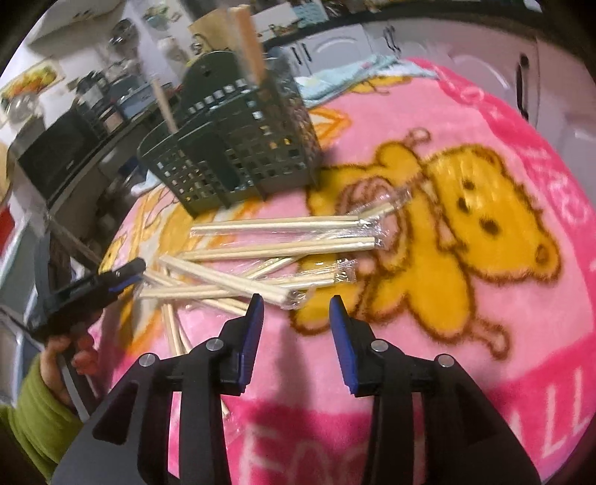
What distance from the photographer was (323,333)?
0.129 meters

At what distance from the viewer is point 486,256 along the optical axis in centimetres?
10.9

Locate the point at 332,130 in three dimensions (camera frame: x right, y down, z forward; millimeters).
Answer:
(47, -148, 268)

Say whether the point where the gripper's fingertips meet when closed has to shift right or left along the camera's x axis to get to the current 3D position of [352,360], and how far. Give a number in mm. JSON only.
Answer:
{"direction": "right", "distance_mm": 19}

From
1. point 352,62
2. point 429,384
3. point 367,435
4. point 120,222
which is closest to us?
point 429,384

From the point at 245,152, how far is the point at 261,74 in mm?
75

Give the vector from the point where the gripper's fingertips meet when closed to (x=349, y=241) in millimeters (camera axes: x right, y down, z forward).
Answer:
(34, -39, 20)

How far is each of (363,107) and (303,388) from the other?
1.119ft

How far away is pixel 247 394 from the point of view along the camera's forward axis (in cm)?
12.1

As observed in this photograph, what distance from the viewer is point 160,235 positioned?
0.295 meters

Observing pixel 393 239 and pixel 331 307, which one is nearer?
pixel 331 307

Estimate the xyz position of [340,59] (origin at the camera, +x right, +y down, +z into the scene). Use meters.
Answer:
(0.263, -1.091, 0.996)

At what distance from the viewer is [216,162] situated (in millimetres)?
206

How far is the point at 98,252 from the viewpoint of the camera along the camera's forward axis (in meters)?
0.810

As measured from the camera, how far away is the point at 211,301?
173mm

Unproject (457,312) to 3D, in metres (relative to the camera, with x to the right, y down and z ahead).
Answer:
(0.091, 0.038, 0.101)

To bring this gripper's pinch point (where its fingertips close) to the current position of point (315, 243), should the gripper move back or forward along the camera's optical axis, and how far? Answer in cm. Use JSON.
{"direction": "forward", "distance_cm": 3.4}

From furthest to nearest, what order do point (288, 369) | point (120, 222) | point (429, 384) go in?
point (120, 222) > point (288, 369) > point (429, 384)

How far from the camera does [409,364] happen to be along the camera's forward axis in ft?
0.213

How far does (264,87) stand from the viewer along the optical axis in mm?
136

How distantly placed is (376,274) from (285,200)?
0.117m

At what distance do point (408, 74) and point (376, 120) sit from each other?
22.0 cm

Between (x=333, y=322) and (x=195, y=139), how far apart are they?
0.623ft

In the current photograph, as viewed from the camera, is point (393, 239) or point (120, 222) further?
point (120, 222)

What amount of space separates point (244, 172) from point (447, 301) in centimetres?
20.1

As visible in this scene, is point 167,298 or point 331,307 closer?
point 331,307

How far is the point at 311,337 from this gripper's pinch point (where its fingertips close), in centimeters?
2.1
